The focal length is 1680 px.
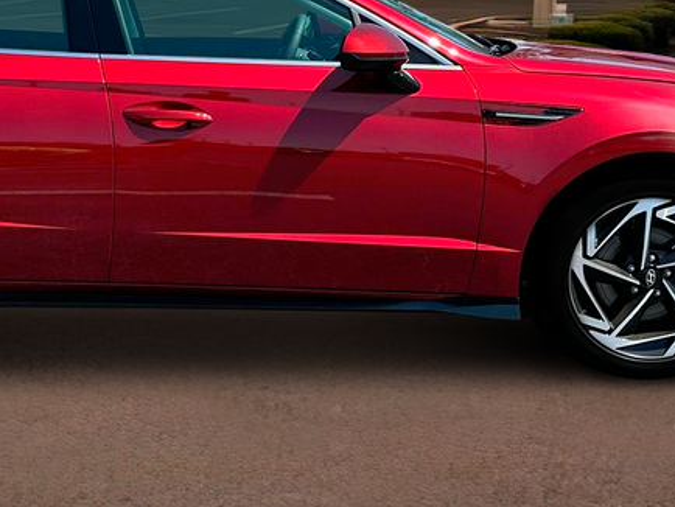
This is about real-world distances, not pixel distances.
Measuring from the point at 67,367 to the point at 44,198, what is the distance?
716 mm

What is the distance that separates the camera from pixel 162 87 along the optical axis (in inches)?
221

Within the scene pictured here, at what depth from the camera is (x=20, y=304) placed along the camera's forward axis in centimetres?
586

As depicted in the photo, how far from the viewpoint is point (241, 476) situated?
4.85 m

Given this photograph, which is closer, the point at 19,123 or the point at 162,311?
the point at 19,123

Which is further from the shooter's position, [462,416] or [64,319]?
[64,319]

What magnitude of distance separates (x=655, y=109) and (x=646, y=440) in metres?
1.18

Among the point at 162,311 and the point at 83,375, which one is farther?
the point at 162,311

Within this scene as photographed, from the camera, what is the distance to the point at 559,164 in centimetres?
575

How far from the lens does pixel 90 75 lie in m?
5.61

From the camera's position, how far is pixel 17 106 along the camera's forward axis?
558 cm

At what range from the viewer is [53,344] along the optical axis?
6.35 meters

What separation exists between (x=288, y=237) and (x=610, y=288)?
114 centimetres

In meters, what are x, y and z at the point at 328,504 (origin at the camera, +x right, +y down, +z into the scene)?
(-0.03, 0.68, 4.63)

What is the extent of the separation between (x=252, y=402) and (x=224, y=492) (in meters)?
0.95

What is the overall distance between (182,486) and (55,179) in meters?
1.35

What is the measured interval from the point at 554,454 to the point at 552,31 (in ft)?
46.4

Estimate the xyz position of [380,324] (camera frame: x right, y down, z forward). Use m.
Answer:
(0.17, 0.28, 6.82)

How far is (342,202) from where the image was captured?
18.7 ft

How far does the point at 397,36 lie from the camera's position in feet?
18.7

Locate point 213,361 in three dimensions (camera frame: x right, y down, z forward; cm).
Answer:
(-45, 40, 617)
